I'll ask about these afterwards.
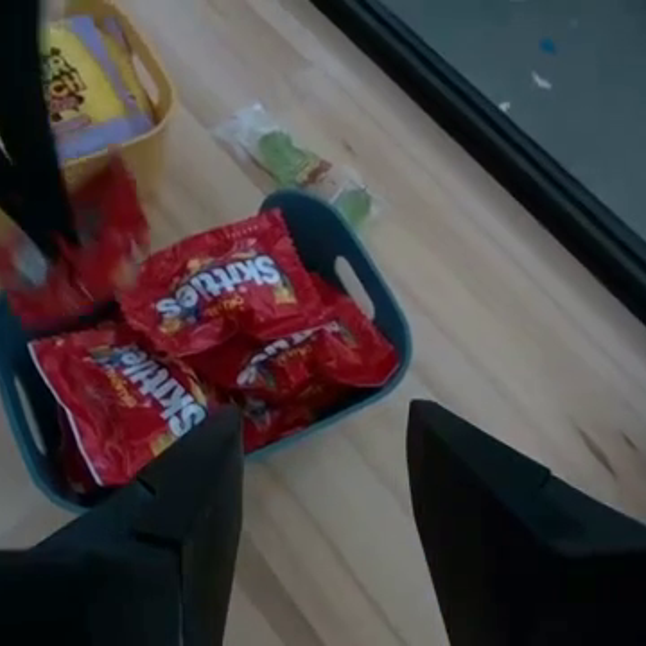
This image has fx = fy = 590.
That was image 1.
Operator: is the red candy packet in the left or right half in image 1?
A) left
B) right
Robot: A
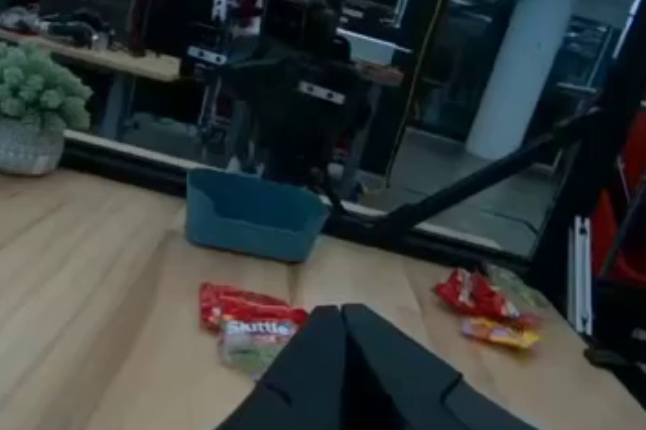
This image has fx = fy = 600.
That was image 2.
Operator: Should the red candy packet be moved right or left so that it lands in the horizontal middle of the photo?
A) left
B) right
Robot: A
